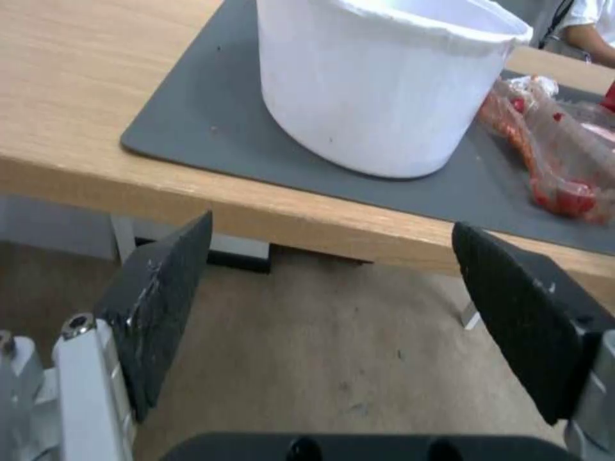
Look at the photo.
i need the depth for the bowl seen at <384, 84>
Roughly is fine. approx. 200 millimetres
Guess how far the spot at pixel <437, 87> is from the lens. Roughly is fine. approx. 204 millimetres
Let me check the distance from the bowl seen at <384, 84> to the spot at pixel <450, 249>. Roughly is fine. approx. 102 millimetres
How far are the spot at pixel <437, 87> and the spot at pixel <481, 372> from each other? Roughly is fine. approx. 1083 millimetres
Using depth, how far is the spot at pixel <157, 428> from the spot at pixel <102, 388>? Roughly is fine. approx. 872 millimetres
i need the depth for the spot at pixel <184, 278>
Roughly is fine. approx. 102 millimetres
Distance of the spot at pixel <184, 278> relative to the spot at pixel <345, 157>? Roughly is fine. approx. 165 millimetres
